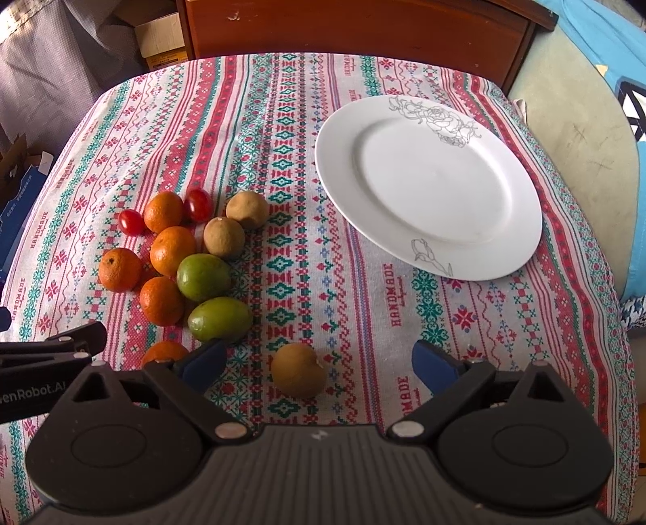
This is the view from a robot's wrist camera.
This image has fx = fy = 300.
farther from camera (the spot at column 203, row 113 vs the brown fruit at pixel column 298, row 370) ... the spot at column 203, row 113
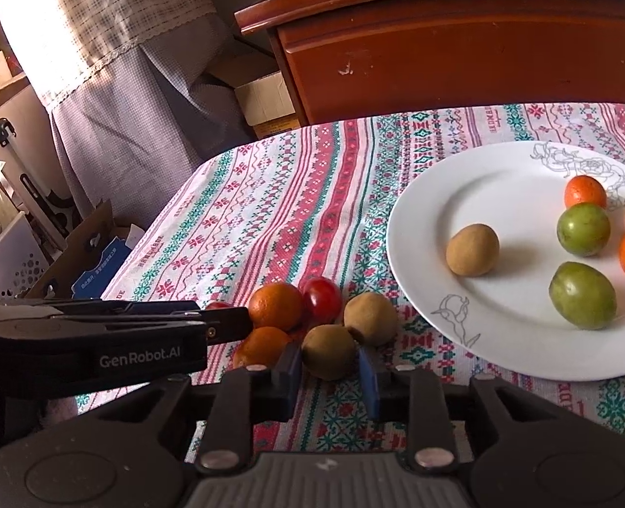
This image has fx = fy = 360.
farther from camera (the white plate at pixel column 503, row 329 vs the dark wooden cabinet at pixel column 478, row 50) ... the dark wooden cabinet
